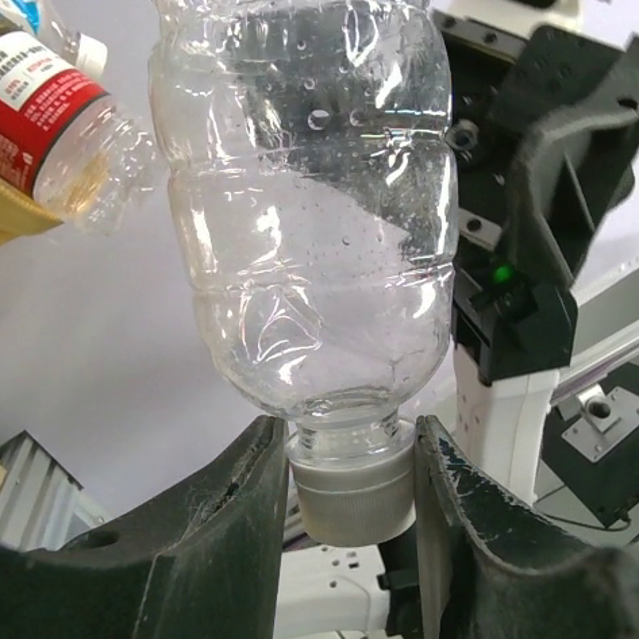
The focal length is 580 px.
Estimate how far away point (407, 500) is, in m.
0.130
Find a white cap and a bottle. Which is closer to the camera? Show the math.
White cap: at (355, 500), depth ≈ 12.4 cm
Bottle: at (300, 84), depth ≈ 10.0 cm
Depths: 10.0 < 12.4
Closer: bottle
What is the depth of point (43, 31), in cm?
33.8
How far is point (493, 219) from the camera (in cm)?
23.9
